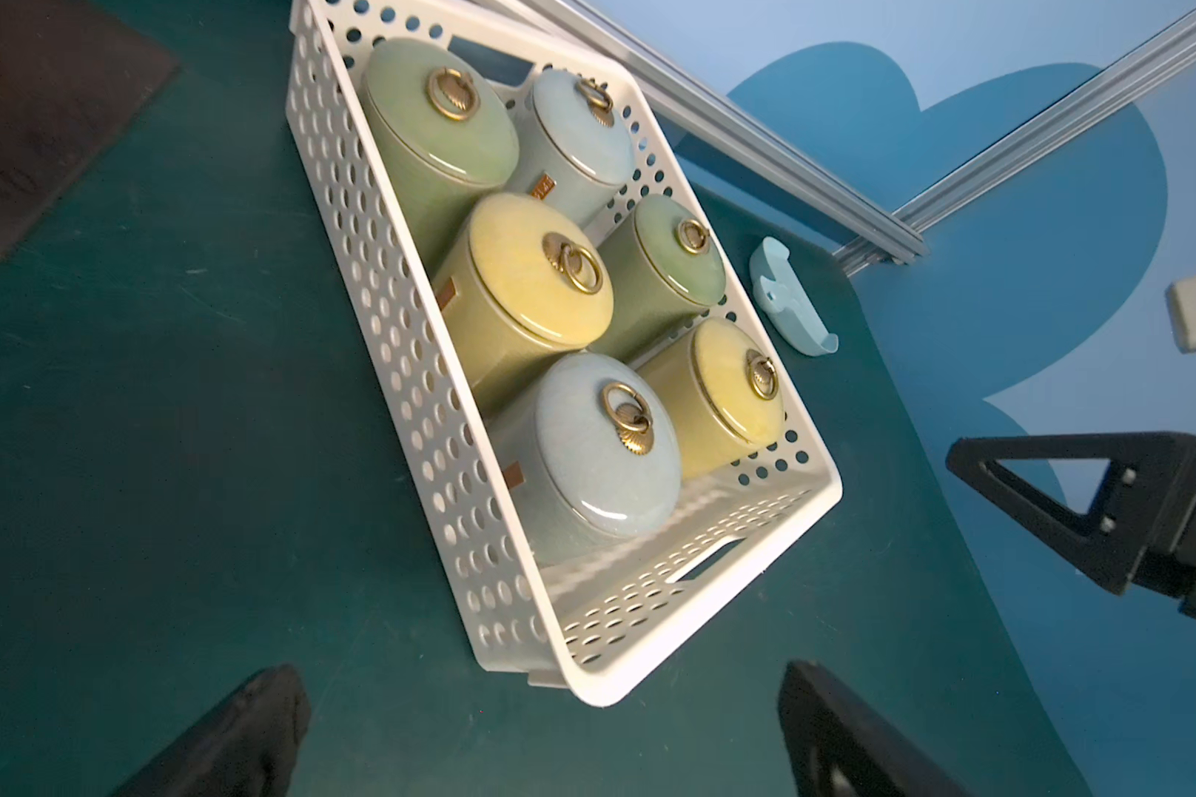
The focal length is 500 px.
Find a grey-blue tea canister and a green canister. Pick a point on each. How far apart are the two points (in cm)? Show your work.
Grey-blue tea canister: pixel (581, 437), depth ≈ 19.6 cm
Green canister: pixel (443, 129), depth ≈ 21.8 cm
Offset in the image plane ≈ 13.8 cm
Depth offset = 21.8 - 19.6 = 2.2 cm
Distance = √(offset in the image plane² + depth offset²) = √(13.8² + 2.2²) = 14.0 cm
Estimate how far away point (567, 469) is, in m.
0.19
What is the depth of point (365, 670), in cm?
20.1
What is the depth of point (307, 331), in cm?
24.2
